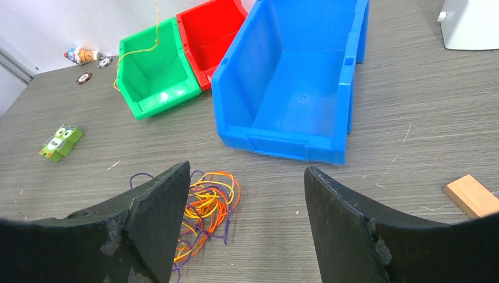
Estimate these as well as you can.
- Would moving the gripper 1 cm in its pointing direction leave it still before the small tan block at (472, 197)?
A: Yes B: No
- A: Yes
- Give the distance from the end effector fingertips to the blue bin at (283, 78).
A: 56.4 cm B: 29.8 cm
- B: 29.8 cm
